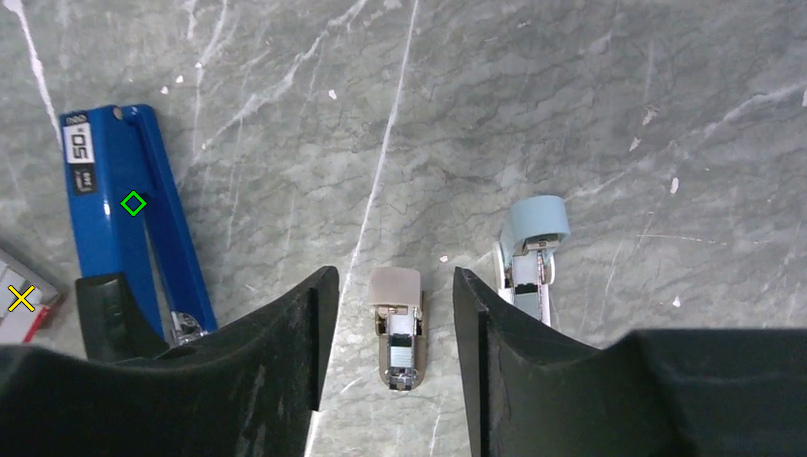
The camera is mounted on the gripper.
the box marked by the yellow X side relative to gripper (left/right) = left
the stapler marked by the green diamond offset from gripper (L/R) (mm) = 138 to the left
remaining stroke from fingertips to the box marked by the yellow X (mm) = 46
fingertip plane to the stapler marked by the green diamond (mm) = 63
